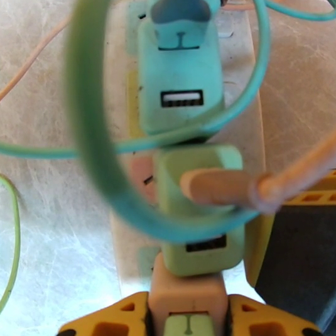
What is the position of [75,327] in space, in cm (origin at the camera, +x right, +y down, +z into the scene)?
(-2.8, 4.6, 6.3)

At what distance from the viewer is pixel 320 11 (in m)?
0.153

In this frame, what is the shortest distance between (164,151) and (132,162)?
46 mm

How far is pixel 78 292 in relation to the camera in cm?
15.0

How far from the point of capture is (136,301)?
0.081 meters

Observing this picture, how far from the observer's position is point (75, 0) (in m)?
0.146

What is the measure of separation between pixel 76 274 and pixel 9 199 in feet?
0.212

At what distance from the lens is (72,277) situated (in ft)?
0.490

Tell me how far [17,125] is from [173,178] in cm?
12.6

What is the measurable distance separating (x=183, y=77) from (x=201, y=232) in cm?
4.3

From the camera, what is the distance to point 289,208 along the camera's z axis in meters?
0.079

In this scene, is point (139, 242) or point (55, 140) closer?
point (139, 242)

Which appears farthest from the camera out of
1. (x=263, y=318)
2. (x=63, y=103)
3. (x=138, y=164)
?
(x=63, y=103)

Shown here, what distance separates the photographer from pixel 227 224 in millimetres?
65

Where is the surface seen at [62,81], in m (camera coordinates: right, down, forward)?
(-0.065, -0.053, 0.146)

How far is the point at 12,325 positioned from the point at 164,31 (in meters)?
0.218

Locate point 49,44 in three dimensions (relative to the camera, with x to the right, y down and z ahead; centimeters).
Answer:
(-7.9, -8.1, 14.6)

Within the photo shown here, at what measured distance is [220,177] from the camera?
6.2 centimetres

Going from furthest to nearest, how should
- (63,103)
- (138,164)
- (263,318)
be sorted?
1. (63,103)
2. (138,164)
3. (263,318)

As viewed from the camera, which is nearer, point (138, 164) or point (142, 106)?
point (142, 106)

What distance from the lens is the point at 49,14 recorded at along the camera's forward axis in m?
0.145

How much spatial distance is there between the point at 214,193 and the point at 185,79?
3.4 cm

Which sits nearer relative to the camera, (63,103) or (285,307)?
(285,307)
